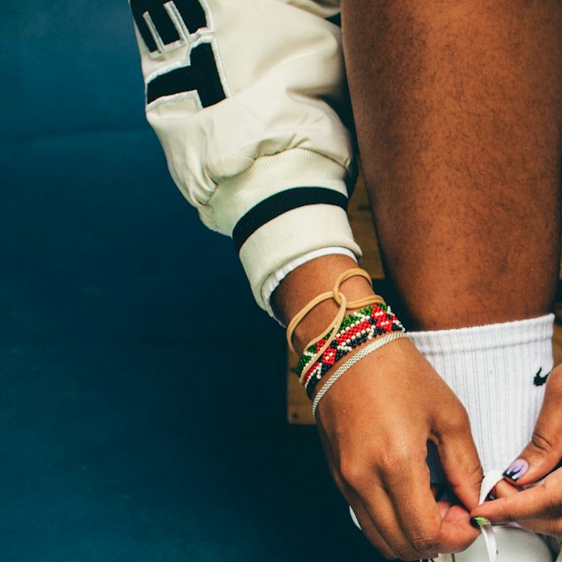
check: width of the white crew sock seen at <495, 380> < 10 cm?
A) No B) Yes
B)
